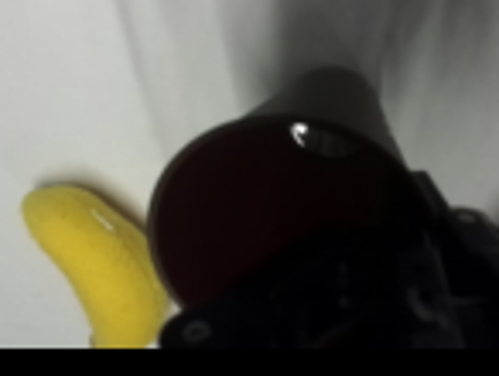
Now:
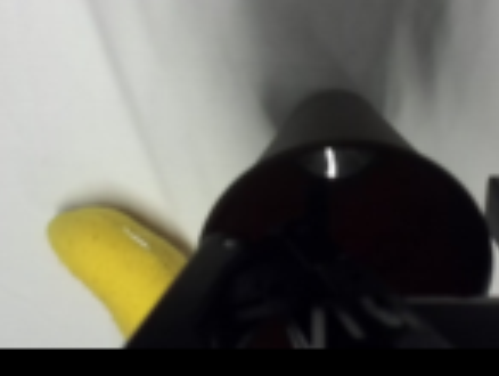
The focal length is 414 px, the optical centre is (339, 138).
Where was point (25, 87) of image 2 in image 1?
[12, 67]
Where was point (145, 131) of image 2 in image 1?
[121, 120]
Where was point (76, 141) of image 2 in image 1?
[56, 123]
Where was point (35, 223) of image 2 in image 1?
[13, 196]
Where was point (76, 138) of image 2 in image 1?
[57, 120]
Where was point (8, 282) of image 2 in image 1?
out of view
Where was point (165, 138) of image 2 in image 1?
[140, 128]
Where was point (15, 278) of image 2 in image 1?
out of view
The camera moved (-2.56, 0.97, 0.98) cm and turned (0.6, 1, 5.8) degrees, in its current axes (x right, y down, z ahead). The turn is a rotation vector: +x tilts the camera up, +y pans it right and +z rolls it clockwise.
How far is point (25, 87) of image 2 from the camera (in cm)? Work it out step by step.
Same point in image 1: (12, 67)
Lens distortion: small
Corrected for the turn = (12, 67) rotated by (-0.6, -1, -5.8) degrees = (-5, 105)
Parallax in x = -5 - 25 = -30 px
Pixels from centre = -5 - 339 = -344 px
Depth = (focal length × move right - pixels from centre × move ahead) / parallax = (414 × (-2.56) - (-344) × 0.98) / (-30) = (-1059.84 - (-337.12)) / (-30) = -722.72 / (-30) = 24.1 cm
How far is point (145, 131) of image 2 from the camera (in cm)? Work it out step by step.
Same point in image 1: (121, 120)
Lens distortion: small
Corrected for the turn = (121, 120) rotated by (-0.6, -1, -5.8) degrees = (111, 147)
Parallax in x = 111 - 145 = -34 px
Pixels from centre = 111 - 339 = -228 px
Depth = (focal length × move right - pixels from centre × move ahead) / parallax = (414 × (-2.56) - (-228) × 0.98) / (-34) = (-1059.84 - (-223.44)) / (-34) = -836.4 / (-34) = 24.6 cm
